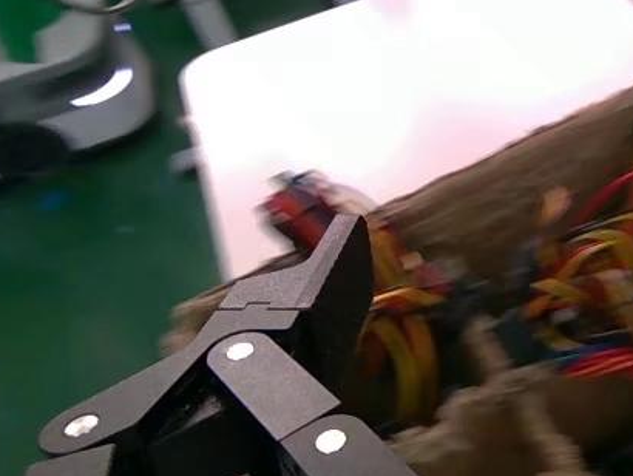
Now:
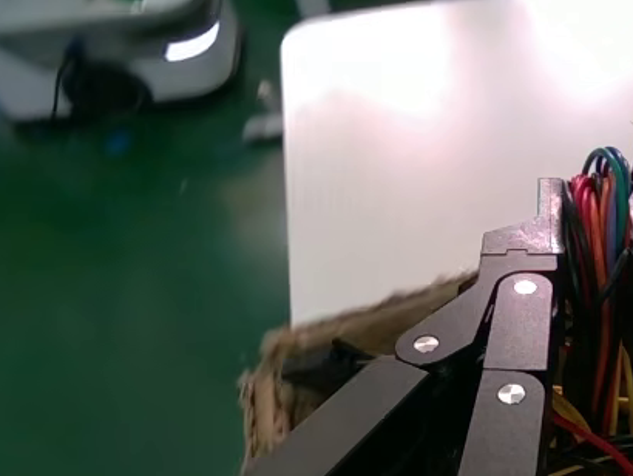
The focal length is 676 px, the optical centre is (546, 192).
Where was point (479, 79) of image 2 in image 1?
[372, 77]
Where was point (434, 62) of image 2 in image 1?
[329, 68]
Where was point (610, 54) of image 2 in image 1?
[487, 32]
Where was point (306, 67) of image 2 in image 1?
[209, 99]
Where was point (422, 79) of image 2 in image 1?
[320, 86]
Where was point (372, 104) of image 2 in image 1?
[278, 117]
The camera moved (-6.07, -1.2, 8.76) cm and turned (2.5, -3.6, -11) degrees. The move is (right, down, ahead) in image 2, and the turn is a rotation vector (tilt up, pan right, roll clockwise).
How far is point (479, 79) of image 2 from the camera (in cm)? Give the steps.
Match in image 1: (372, 77)
Lens distortion: small
Without the rotation = (372, 77) rotated by (-2.5, 3.6, 11) degrees = (439, 82)
Parallax in x = 439 - 479 = -40 px
Pixels from centre = 439 - 546 = -107 px
Depth = (focal length · move right - pixels from centre · move ahead) / parallax = (676 · (-6.07) - (-107) · 8.76) / (-40) = (-4103.32 - (-937.32)) / (-40) = -3166 / (-40) = 79.2 cm
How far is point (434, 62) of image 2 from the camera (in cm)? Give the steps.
Match in image 1: (329, 68)
Lens distortion: small
Without the rotation = (329, 68) rotated by (-2.5, 3.6, 11) degrees = (400, 66)
Parallax in x = 400 - 434 = -34 px
Pixels from centre = 400 - 546 = -146 px
Depth = (focal length · move right - pixels from centre · move ahead) / parallax = (676 · (-6.07) - (-146) · 8.76) / (-34) = (-4103.32 - (-1278.96)) / (-34) = -2824.36 / (-34) = 83.1 cm
